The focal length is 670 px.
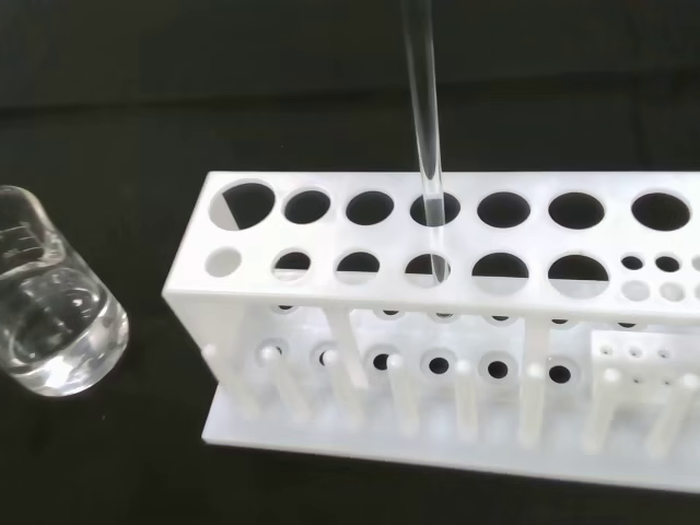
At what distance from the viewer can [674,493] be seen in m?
0.284

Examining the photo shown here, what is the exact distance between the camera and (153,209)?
43.6 cm

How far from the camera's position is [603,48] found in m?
0.458

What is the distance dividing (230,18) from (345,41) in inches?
4.31

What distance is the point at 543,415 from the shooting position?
1.010 feet

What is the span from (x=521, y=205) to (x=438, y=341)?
0.286 ft

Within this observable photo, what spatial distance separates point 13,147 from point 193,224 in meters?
0.274

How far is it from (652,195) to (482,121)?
17.6 centimetres

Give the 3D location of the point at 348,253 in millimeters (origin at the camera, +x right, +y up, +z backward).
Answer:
(-2, 4, -278)

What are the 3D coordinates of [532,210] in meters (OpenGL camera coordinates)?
(0.073, 0.022, -0.275)

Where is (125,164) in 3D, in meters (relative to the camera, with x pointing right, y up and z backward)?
(-0.158, 0.069, -0.467)

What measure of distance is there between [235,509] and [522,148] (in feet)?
0.872

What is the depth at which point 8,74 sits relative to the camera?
0.556 meters

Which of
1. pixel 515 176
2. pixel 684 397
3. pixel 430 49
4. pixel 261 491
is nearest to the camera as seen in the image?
pixel 430 49

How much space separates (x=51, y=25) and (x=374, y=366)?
1.495 ft

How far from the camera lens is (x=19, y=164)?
19.06 inches

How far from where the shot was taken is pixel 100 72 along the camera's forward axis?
0.537 metres

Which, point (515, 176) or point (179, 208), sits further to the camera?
point (179, 208)

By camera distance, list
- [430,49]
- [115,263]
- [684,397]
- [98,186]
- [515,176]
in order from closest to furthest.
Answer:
[430,49]
[684,397]
[515,176]
[115,263]
[98,186]

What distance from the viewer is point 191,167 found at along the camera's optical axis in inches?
17.85

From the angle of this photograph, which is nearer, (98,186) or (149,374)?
(149,374)

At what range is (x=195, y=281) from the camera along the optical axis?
28.1 cm

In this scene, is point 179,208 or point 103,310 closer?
point 103,310
